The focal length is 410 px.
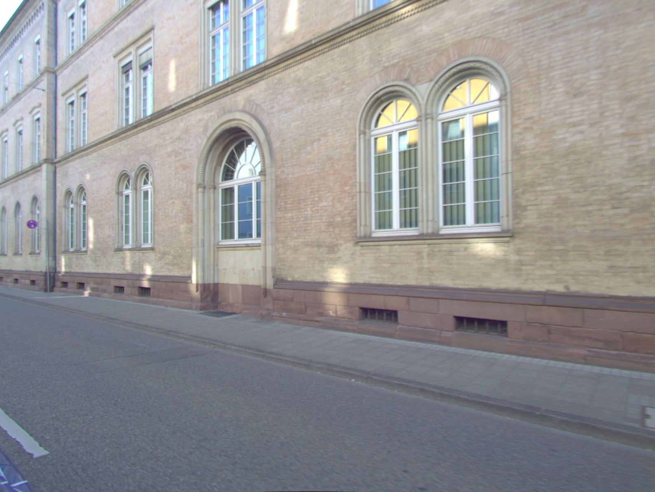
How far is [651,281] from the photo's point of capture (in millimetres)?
5273

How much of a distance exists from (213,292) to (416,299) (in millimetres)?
6299

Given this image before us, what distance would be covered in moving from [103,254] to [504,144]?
14.4 m

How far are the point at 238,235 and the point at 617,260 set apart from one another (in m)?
8.26

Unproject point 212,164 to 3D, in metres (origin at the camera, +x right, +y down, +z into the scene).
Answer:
(-3.22, -2.21, 11.31)

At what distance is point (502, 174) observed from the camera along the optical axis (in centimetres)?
715

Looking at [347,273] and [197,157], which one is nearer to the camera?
[347,273]

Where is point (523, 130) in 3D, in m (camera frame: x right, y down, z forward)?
(2.90, -1.65, 6.18)

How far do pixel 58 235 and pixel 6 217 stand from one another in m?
8.78

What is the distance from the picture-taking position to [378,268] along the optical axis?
25.2ft

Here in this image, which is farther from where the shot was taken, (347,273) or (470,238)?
(347,273)

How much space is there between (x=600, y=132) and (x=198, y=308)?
31.2ft

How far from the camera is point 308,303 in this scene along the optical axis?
8662mm

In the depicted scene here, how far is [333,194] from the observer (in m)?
8.36

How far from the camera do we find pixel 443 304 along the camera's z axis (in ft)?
22.3

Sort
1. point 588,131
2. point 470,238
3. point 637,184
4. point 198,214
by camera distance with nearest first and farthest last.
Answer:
point 637,184 → point 588,131 → point 470,238 → point 198,214

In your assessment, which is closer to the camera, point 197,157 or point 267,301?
point 267,301

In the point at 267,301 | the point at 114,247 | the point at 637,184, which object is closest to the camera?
the point at 637,184

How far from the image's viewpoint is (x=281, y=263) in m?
9.30

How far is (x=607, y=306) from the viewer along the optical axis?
17.9ft

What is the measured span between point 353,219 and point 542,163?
3344 mm

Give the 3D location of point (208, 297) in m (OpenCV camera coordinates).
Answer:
(-3.31, 1.39, 11.26)

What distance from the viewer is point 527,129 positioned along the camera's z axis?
619 cm
